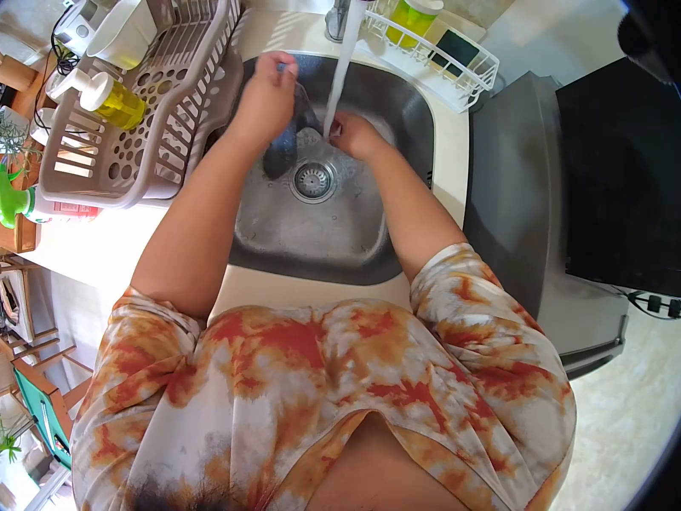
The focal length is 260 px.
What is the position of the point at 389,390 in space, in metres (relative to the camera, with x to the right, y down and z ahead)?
(0.040, 0.102, 0.180)

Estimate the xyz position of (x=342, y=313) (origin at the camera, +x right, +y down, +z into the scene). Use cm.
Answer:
(0.2, 5.8, 25.8)

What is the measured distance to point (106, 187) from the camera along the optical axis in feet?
0.949

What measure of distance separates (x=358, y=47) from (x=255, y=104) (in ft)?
0.887

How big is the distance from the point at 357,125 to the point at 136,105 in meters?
0.376

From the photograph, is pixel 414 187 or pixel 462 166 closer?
pixel 414 187

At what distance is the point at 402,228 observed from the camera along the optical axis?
35.6 cm

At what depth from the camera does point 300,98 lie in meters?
0.283

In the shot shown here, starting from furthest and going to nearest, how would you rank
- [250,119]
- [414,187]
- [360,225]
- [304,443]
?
[360,225] > [414,187] > [250,119] > [304,443]

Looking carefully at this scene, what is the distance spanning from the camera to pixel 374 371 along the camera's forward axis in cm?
19.7

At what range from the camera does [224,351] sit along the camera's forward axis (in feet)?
0.578

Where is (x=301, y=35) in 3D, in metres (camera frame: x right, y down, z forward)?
(-0.056, -0.396, 0.345)

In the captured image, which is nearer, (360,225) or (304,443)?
(304,443)

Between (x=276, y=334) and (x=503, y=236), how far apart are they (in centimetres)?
38.7

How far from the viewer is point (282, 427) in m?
0.134

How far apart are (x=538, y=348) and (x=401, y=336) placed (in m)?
0.133

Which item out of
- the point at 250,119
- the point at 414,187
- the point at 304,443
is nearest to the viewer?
the point at 304,443

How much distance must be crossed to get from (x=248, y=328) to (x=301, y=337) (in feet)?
0.150

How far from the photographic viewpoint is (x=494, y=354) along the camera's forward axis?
0.612 ft

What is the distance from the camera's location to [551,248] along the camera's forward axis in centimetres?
26.3

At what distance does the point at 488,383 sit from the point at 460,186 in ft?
1.091

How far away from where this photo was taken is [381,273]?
528 mm
